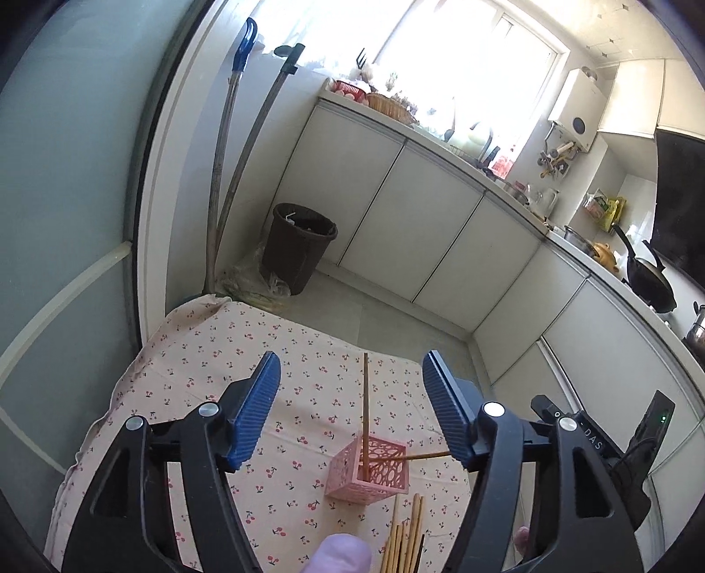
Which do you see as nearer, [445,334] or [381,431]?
[381,431]

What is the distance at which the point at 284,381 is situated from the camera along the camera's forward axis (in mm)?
434

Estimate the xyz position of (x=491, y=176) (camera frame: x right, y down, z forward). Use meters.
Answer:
(0.723, -0.577, 1.193)

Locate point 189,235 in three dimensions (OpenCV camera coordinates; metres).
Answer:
(-0.401, -0.129, 0.574)

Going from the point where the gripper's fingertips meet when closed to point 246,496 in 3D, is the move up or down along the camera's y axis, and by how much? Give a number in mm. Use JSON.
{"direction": "down", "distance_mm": 233}

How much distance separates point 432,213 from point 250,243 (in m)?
0.78

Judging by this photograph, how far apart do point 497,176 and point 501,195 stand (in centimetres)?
24.7

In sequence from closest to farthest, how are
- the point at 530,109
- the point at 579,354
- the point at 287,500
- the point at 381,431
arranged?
the point at 287,500
the point at 381,431
the point at 579,354
the point at 530,109

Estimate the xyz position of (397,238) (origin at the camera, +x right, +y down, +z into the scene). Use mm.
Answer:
(196, -216, 1170)

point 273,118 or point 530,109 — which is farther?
point 530,109

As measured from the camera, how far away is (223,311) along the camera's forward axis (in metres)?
0.50

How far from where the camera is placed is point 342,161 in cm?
103.0

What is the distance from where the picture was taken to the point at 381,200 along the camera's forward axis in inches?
43.08

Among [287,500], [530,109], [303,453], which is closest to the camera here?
[287,500]

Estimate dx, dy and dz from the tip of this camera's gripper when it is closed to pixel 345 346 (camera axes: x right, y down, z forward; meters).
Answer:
(-0.014, 0.092, 0.446)

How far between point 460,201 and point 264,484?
115.3 centimetres

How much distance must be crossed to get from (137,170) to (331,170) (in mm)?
936

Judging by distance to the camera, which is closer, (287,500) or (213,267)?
(287,500)

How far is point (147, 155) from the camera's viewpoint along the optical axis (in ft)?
0.65

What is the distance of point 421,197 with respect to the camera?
1067mm

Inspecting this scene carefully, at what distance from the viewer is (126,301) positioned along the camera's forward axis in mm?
283

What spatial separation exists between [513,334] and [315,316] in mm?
874

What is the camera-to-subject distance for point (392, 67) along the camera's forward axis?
1.29m

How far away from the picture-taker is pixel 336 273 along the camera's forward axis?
49.98 inches

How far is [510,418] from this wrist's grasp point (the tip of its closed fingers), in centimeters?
8.0

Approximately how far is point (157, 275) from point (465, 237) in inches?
45.13

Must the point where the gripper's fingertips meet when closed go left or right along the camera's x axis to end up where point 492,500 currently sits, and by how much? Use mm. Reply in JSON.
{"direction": "right", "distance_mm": 34}
